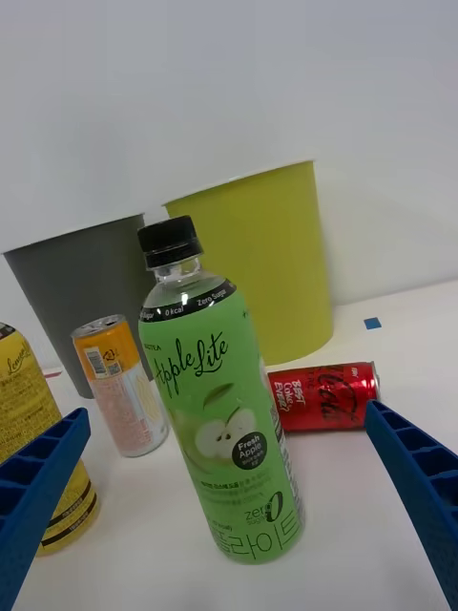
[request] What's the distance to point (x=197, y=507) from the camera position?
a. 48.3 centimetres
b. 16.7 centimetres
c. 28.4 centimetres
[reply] c.
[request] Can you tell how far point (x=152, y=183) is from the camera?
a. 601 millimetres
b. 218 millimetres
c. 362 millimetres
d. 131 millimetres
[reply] a.
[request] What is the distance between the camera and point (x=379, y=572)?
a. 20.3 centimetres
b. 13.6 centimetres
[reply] a.
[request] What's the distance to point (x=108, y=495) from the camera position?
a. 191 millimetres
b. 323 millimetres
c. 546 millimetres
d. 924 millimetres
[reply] b.
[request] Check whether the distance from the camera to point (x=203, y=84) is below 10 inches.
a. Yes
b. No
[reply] b.
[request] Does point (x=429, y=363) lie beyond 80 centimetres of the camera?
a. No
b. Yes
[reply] a.
